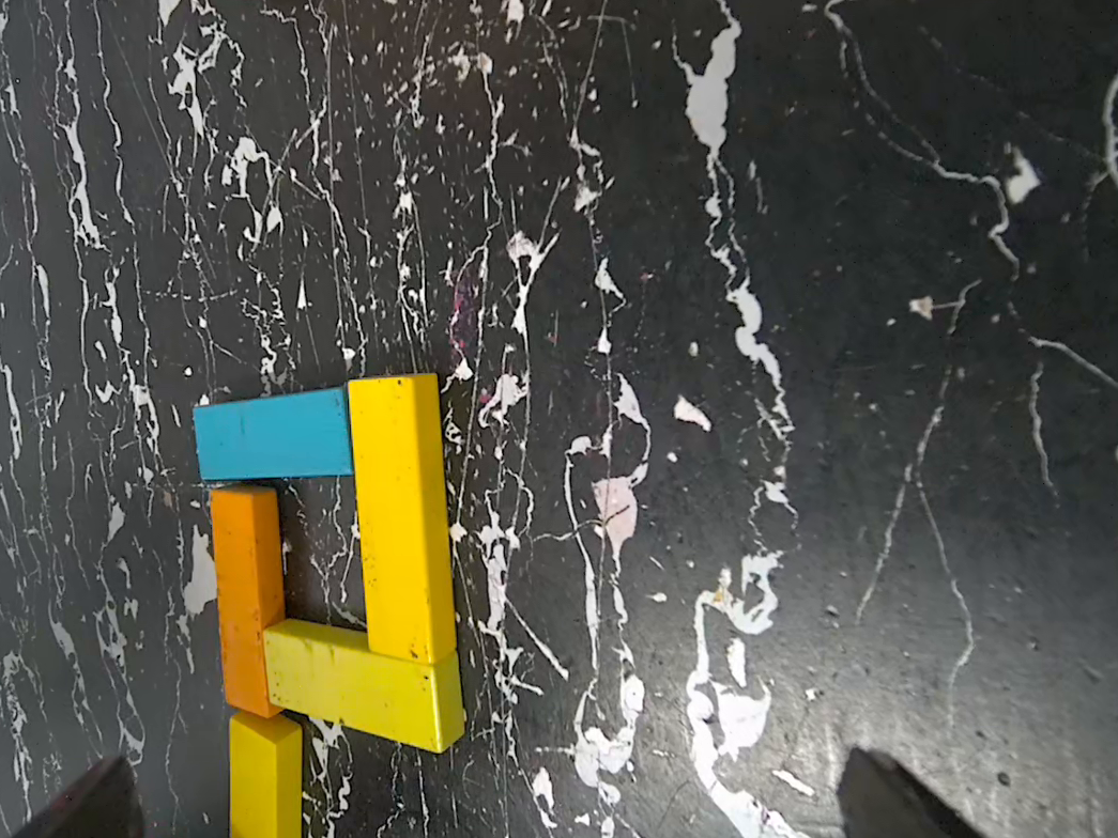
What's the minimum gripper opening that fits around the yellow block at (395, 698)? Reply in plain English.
Approximately 3.0 cm.
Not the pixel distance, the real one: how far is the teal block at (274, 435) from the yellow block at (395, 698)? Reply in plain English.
~10.1 cm
